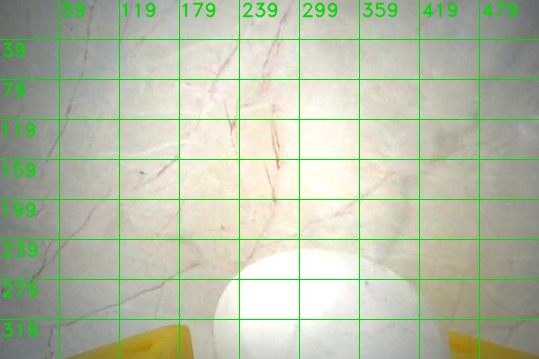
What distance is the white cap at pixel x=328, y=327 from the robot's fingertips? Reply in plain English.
Estimated at 2.2 cm.
